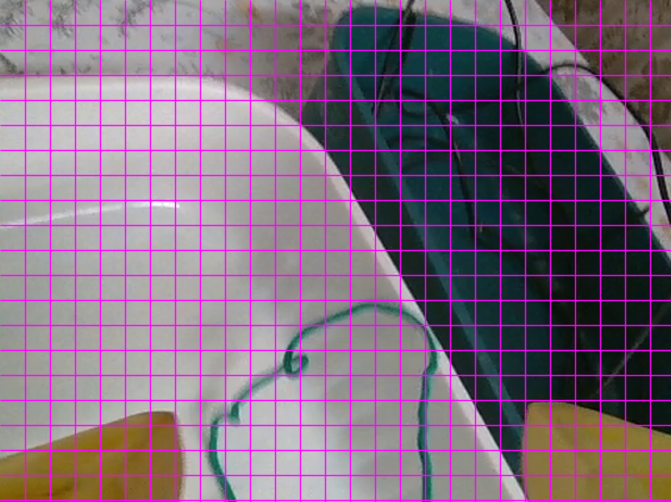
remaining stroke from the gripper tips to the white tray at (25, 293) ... 105 mm.
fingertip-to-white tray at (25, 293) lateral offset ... Left by 110 mm.
